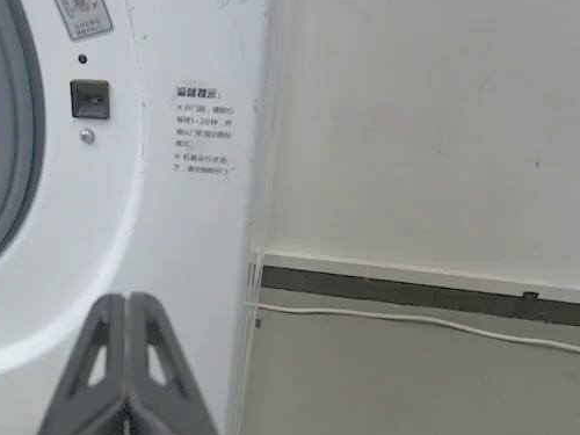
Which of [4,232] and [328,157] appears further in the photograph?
[328,157]

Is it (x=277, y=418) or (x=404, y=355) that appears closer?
(x=277, y=418)

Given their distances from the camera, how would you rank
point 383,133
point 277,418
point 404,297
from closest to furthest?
1. point 277,418
2. point 383,133
3. point 404,297

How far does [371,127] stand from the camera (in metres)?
0.864

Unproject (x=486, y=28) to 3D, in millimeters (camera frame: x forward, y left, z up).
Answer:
(813, -219, 217)

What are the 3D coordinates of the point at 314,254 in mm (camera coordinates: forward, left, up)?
(943, -37, -57)

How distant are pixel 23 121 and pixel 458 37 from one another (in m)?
0.609

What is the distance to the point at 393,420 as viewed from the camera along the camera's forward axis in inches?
30.73

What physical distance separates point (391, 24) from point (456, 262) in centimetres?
34.7

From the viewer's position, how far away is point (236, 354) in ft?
1.280

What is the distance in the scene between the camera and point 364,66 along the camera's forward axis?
0.834m

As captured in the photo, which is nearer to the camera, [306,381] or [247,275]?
[247,275]

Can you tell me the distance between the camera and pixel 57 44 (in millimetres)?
328

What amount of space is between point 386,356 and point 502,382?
150 millimetres

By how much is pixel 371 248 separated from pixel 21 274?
62.6 cm

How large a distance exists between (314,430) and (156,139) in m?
0.536

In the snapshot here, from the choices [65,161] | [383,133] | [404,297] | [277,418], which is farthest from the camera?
[404,297]

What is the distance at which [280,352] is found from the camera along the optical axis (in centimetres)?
86.5

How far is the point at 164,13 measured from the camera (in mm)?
302

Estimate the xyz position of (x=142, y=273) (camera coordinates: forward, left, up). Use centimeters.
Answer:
(36.2, 9.2, -3.3)

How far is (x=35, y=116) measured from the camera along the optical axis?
0.348m

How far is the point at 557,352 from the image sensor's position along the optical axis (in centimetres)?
93.9

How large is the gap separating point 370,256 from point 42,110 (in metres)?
0.664
